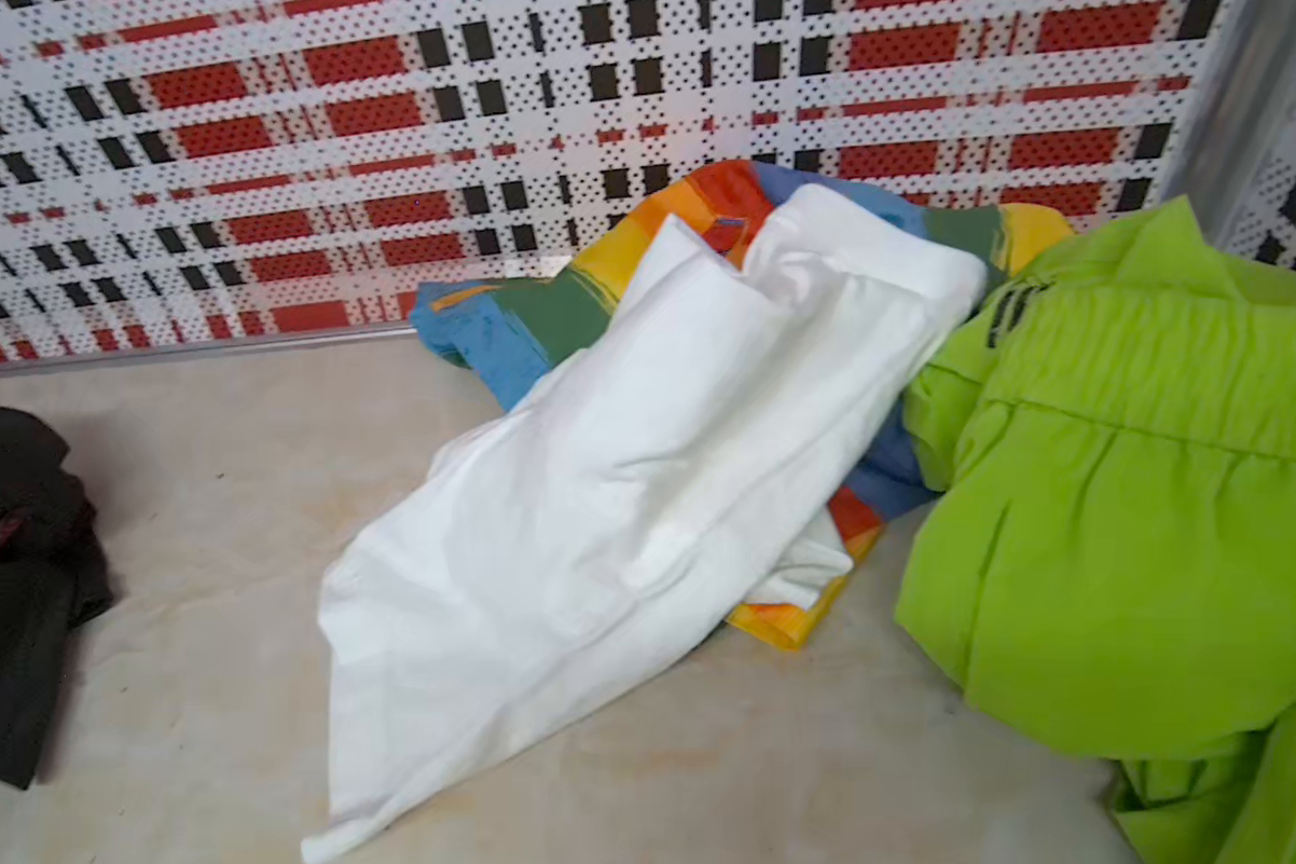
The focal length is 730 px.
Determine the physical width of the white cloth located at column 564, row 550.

Maybe 0.15 m.

